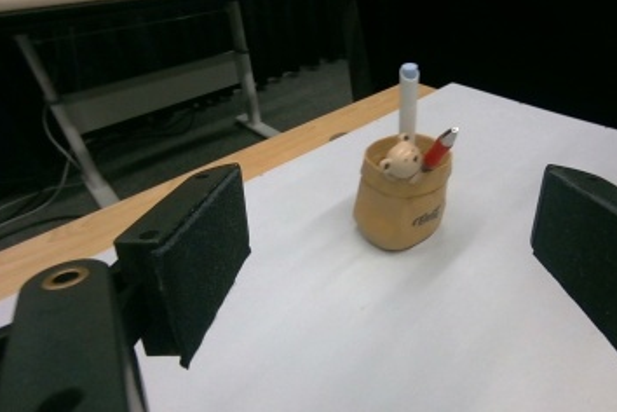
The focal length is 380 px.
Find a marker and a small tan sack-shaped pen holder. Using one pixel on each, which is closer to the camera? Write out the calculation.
Marker: pixel (408, 68), depth ≈ 25.8 cm
Small tan sack-shaped pen holder: pixel (398, 206), depth ≈ 30.7 cm
Compare the depths: 25.8 < 30.7
Answer: marker
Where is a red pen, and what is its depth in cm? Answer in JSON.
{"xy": [445, 142], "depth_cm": 25.6}
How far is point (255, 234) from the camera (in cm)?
35.9
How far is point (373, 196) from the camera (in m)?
0.314
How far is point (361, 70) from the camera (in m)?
1.577
